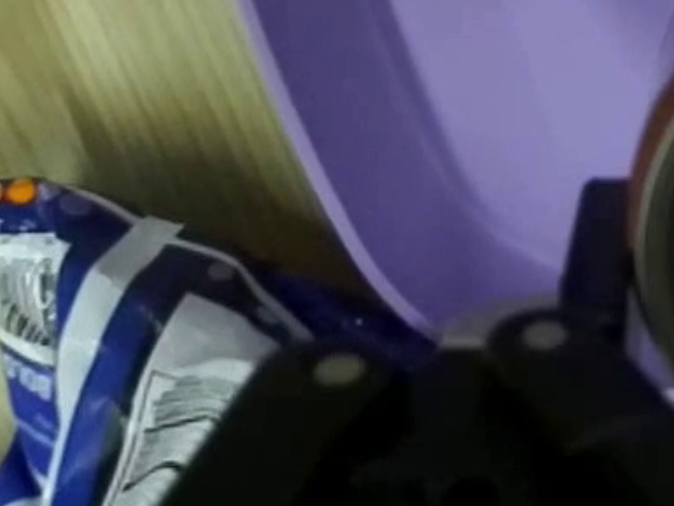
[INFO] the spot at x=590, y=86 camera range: 0.276 m
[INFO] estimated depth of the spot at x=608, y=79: 0.275 m
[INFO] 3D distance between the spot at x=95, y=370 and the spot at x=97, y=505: 0.030 m
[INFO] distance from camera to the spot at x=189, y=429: 0.256 m
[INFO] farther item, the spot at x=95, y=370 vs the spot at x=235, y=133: The spot at x=235, y=133
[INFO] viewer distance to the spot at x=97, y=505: 0.270 m
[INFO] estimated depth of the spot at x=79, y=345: 0.259 m
